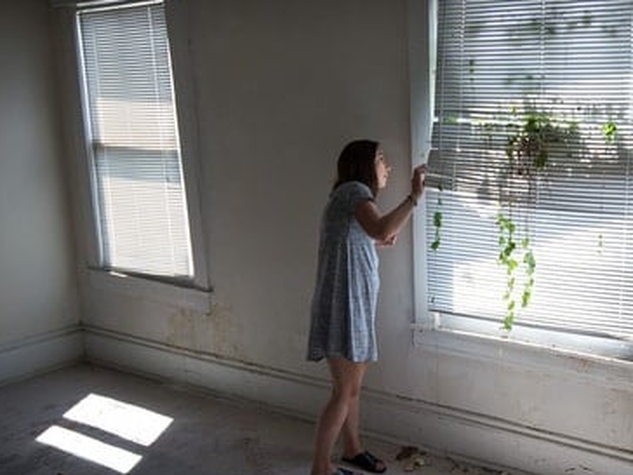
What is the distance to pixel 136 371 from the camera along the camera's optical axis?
5.71m

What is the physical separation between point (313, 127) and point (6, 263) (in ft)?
8.48

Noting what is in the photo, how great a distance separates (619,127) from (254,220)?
228 cm

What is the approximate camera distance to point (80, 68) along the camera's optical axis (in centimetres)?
569

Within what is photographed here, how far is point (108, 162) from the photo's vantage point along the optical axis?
5.66m

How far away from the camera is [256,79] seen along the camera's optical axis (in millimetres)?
4632

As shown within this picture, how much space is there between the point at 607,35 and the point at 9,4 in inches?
160

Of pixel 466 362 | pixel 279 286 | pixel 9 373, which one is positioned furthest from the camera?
pixel 9 373

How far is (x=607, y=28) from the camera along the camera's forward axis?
3262 mm

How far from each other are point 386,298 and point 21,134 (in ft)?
9.85

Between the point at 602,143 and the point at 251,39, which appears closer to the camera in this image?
the point at 602,143

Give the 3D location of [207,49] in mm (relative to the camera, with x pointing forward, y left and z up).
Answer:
(4854, 637, 1116)

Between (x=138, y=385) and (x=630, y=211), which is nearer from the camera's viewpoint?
(x=630, y=211)

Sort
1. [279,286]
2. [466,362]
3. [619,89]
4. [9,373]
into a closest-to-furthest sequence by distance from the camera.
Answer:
[619,89], [466,362], [279,286], [9,373]

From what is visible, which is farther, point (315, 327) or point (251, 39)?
point (251, 39)

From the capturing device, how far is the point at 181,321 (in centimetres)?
539

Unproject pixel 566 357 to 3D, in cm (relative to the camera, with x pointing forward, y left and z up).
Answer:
(355, -117, -56)

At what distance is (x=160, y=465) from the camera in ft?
13.9

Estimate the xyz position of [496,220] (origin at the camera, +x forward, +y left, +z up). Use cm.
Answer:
(371, -87, 8)

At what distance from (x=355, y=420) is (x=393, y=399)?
0.34m

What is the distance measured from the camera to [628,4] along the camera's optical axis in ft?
10.5

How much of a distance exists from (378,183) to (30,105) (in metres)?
3.15

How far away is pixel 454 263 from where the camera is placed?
3916mm
